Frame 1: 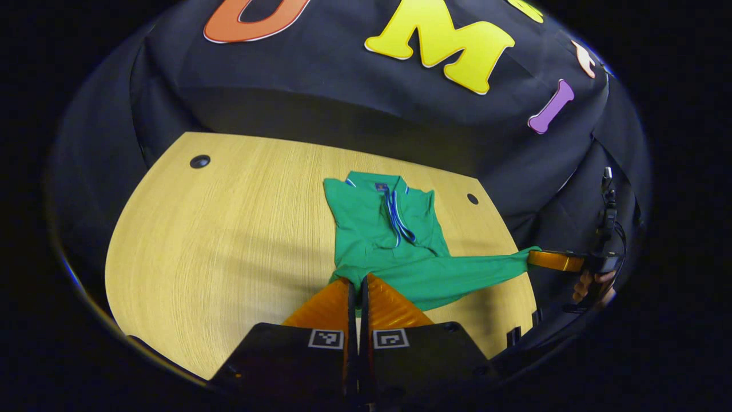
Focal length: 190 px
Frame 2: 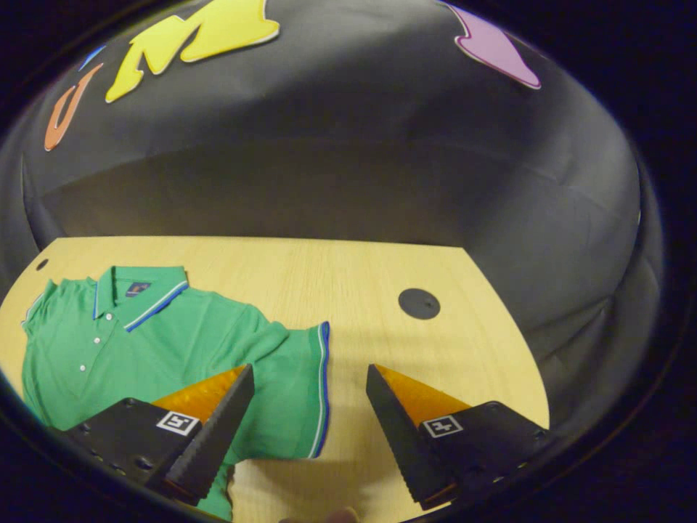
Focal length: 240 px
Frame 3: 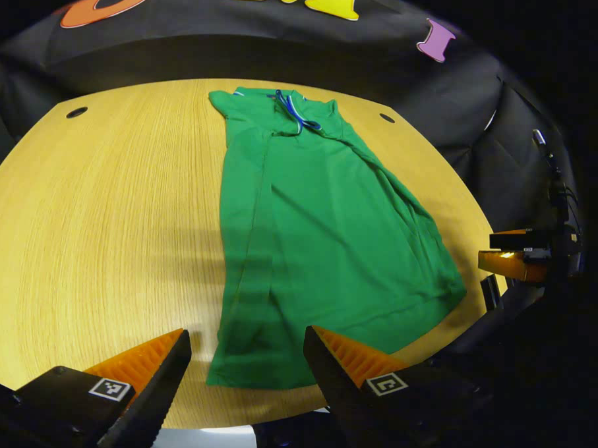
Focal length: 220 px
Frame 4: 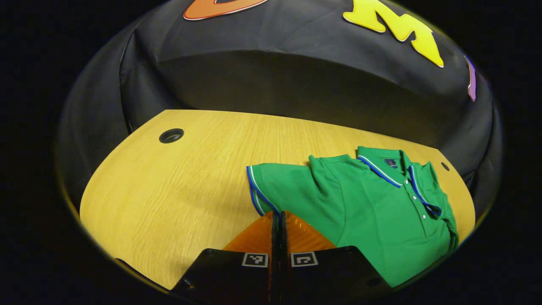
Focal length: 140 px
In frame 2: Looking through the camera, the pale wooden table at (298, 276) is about 294 millimetres away.
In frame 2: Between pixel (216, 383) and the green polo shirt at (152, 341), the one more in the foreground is pixel (216, 383).
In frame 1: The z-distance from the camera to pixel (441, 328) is 53 millimetres.
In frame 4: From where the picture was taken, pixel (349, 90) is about 247 millimetres away.
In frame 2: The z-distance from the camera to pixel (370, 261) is 341 millimetres.
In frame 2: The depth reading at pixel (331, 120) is 222 millimetres.
